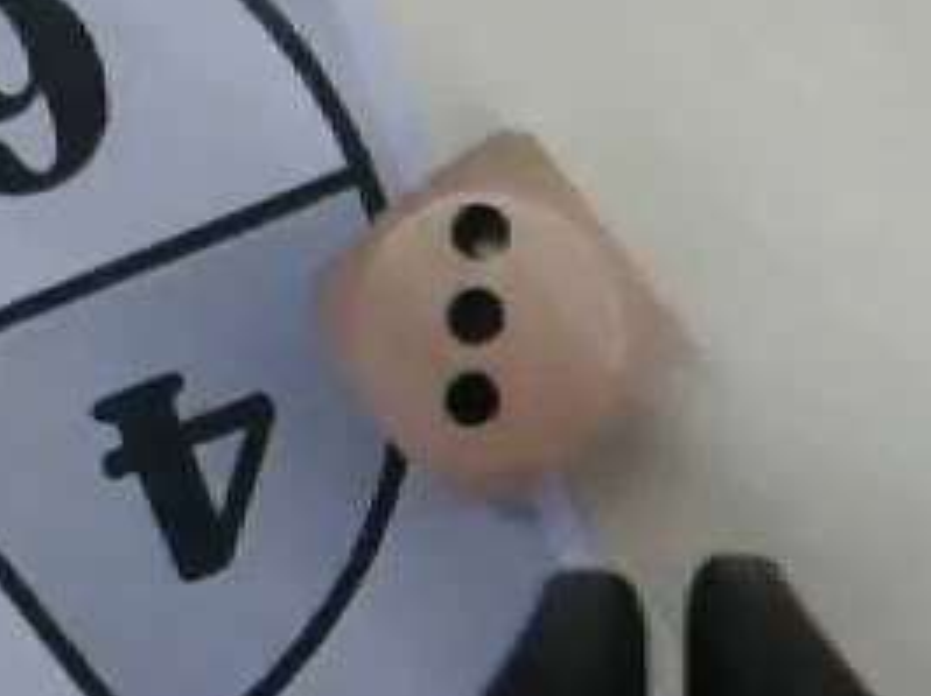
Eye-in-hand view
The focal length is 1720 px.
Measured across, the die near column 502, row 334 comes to 0.028 meters.
